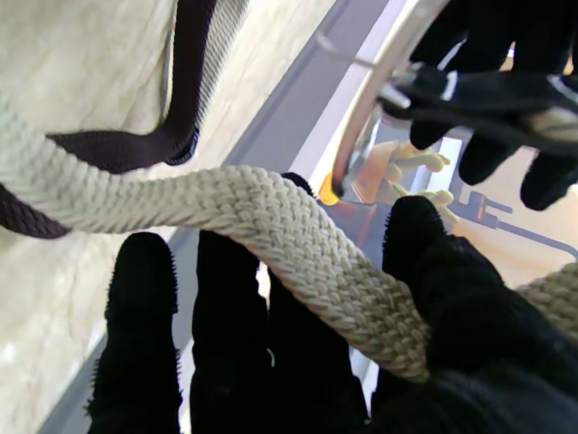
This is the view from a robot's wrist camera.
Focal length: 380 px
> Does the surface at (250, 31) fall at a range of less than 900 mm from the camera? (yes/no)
Yes.
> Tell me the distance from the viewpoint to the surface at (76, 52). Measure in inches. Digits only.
8.8
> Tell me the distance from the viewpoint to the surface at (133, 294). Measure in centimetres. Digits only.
10.0
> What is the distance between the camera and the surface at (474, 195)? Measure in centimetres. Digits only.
47.7
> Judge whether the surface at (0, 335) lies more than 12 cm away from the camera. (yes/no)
Yes.
